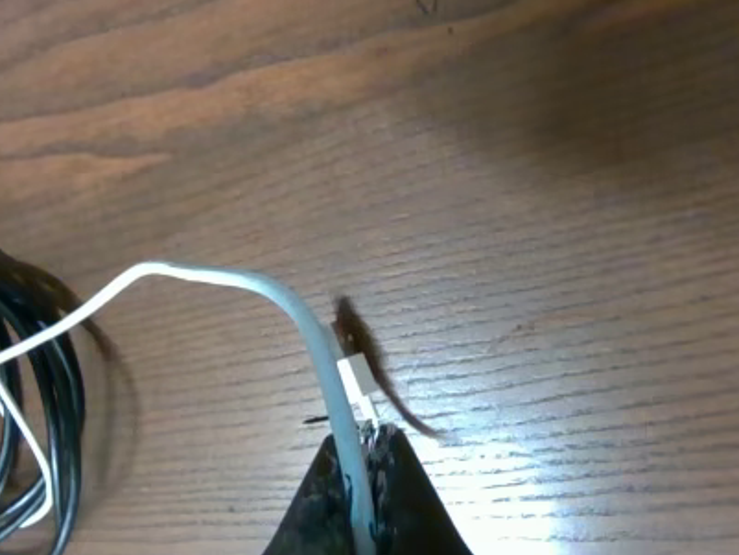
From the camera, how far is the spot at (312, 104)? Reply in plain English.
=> Estimated at 0.191 metres.
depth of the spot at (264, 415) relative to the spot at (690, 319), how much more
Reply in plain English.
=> My estimate is 0.043 metres.
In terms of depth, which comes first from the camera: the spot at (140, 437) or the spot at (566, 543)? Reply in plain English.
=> the spot at (566, 543)
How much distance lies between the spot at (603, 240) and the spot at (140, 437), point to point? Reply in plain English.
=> 0.180 metres or so.
